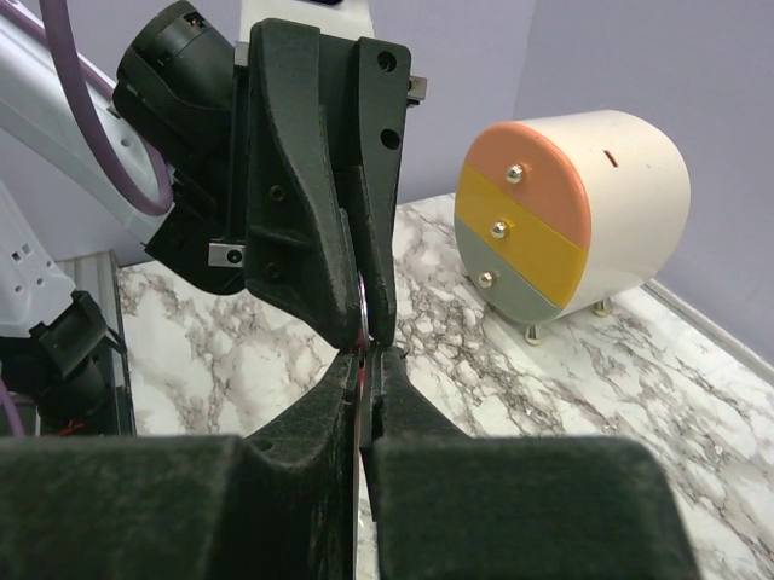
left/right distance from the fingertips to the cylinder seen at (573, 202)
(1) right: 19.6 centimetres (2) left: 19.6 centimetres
1

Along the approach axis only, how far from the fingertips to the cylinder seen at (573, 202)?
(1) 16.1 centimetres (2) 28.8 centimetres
2

